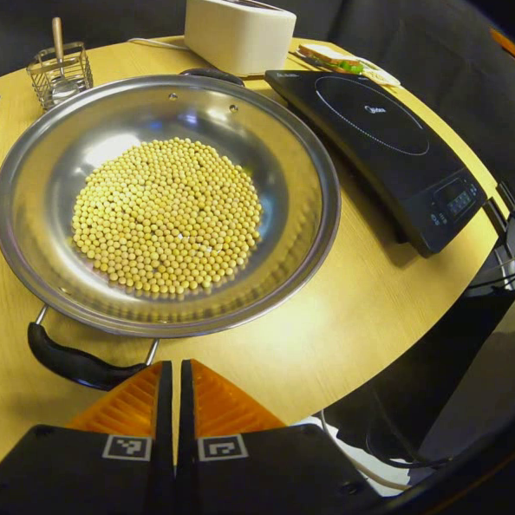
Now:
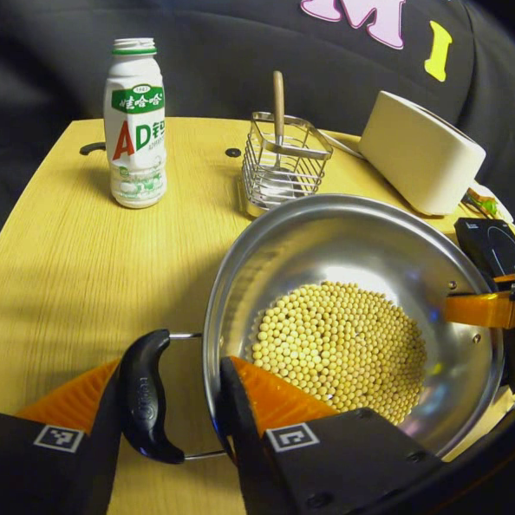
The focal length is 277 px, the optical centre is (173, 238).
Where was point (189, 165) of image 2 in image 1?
[20, 99]
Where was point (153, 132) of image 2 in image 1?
out of view
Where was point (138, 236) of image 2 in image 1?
out of view
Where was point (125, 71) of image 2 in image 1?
out of view
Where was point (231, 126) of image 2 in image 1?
hidden
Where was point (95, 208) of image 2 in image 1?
out of view
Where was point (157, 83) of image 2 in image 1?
out of view
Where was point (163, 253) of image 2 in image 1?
out of view
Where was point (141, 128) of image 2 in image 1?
out of view
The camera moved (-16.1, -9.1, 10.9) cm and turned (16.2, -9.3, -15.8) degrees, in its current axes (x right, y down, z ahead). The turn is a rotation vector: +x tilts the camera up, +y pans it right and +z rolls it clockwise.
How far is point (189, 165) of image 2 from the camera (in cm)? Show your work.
Match in image 1: (20, 99)
Lens distortion: too large to triangulate
Estimated depth ≈ 37.6 cm
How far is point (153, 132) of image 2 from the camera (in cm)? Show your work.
Match in image 1: out of view, so can't triangulate
Estimated depth ≈ 23.8 cm
